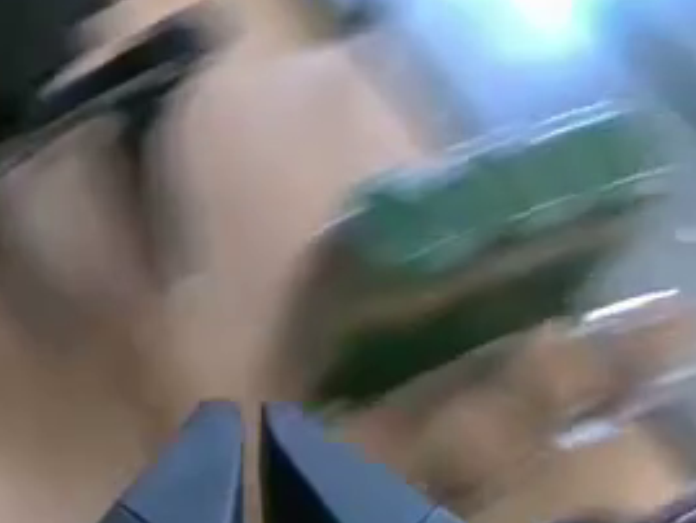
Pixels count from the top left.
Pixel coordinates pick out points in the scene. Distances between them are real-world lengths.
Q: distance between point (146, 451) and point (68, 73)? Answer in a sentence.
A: I get 17cm.
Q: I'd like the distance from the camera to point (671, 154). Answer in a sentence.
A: I'd estimate 196cm.
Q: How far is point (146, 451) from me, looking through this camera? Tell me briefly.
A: Roughly 37cm.
